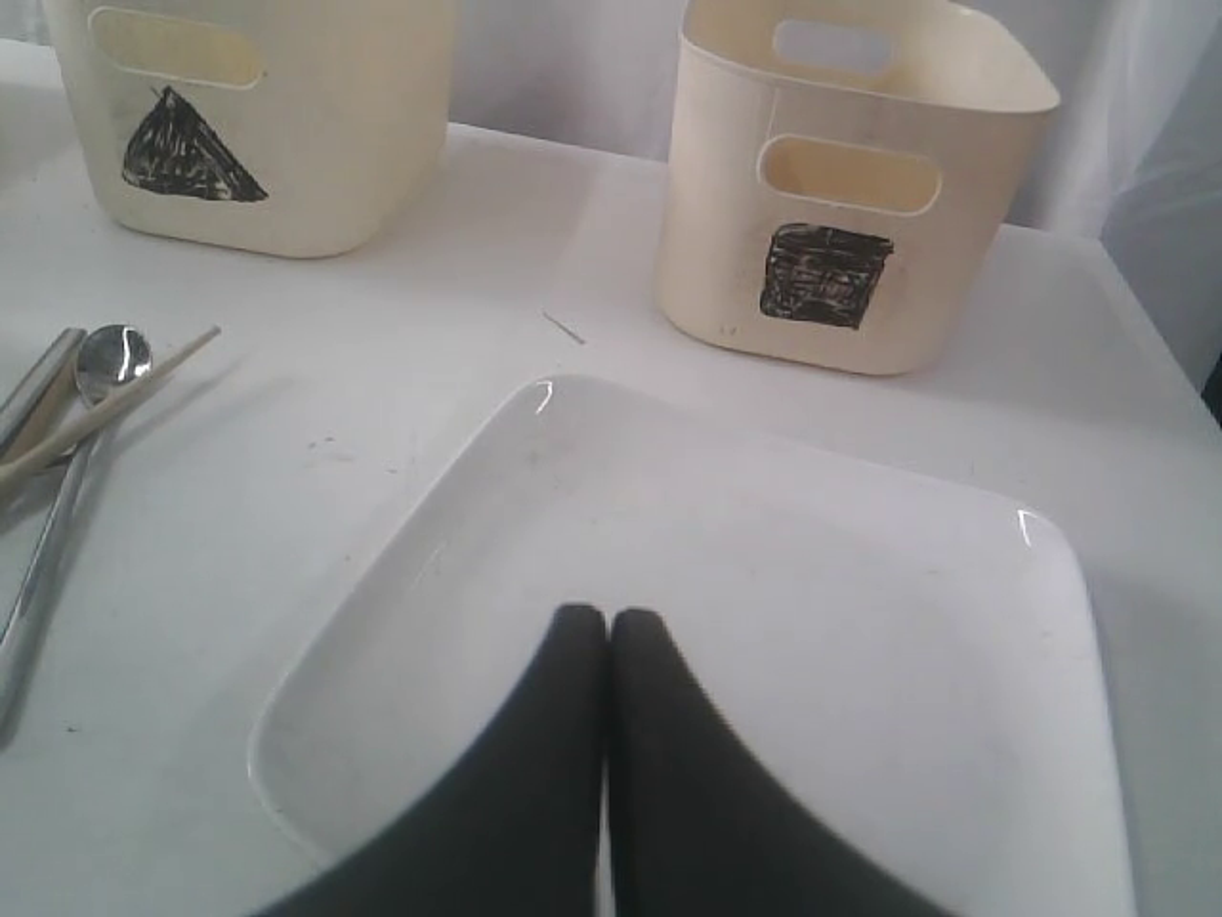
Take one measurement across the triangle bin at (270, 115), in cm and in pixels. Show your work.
Actual size: about 22.9 cm
Opposite edges: (75, 128), (445, 128)
Size in the image = 445 - 75 = 370 px
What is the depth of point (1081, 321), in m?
0.57
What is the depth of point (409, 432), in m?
0.42
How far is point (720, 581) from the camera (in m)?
0.36
